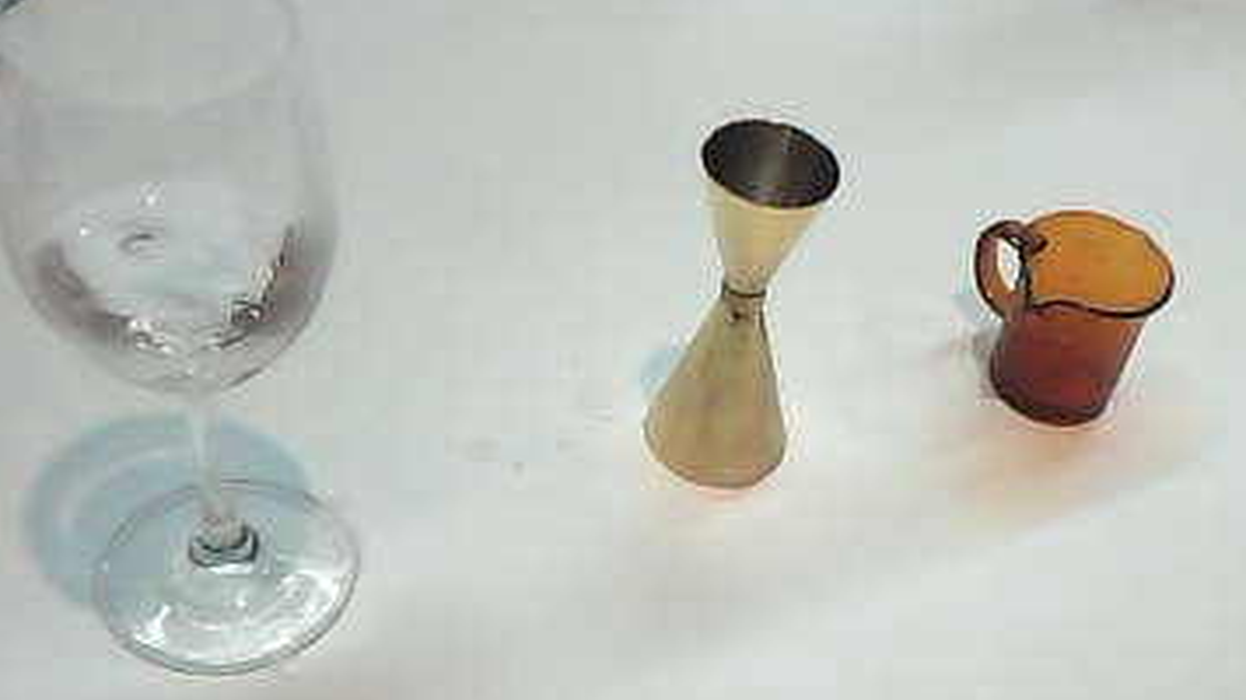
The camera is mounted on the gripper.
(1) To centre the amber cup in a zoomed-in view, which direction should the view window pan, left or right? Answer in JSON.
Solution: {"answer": "right"}
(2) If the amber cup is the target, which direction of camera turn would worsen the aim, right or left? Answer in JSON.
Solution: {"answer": "left"}
